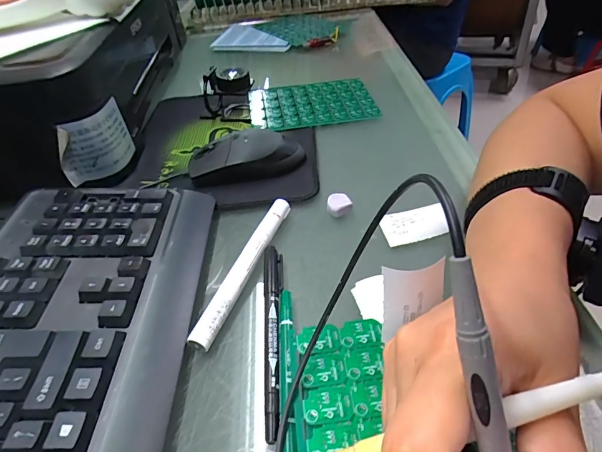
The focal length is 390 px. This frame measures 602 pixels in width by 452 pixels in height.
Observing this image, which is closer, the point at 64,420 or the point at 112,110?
the point at 64,420

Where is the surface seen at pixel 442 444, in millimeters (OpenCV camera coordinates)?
(43, 66, 119)

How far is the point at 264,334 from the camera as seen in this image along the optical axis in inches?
9.83

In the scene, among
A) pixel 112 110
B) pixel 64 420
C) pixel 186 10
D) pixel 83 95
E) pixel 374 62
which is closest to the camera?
pixel 64 420

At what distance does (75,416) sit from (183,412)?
5.6 centimetres

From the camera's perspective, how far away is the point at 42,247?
0.288 meters

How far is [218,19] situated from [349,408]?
81.8cm

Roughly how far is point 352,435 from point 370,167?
26.3 cm

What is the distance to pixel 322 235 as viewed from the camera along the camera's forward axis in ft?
1.077

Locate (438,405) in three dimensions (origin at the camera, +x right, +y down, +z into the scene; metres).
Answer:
(0.043, 0.056, 0.124)

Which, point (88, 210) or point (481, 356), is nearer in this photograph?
point (481, 356)

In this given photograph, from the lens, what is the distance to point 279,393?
0.734ft

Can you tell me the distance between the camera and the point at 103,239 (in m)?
0.296

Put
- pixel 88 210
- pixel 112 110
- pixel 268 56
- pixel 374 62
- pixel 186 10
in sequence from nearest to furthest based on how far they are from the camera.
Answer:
1. pixel 88 210
2. pixel 112 110
3. pixel 374 62
4. pixel 268 56
5. pixel 186 10

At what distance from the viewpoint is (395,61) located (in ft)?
1.874

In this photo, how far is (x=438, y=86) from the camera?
125.4cm

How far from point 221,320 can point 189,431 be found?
67 mm

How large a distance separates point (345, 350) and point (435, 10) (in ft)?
3.416

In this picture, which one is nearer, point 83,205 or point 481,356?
point 481,356

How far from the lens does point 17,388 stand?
8.30 inches

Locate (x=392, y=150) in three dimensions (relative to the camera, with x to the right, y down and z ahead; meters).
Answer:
(0.095, -0.079, 0.414)

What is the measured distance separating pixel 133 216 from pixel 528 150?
30.9cm

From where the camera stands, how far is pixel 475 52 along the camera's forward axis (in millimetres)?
1783
